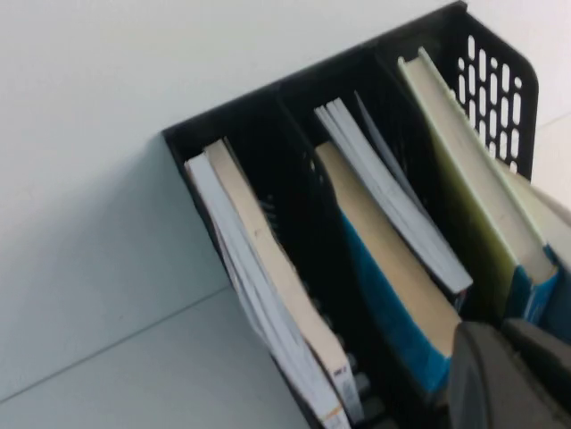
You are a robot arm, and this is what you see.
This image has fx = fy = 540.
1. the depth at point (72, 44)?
About 274mm.
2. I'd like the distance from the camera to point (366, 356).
About 513mm.
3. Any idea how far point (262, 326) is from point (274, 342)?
About 11mm.
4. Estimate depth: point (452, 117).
About 360mm.
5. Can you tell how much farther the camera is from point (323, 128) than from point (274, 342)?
About 97mm.
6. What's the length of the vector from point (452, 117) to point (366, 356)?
About 251mm.
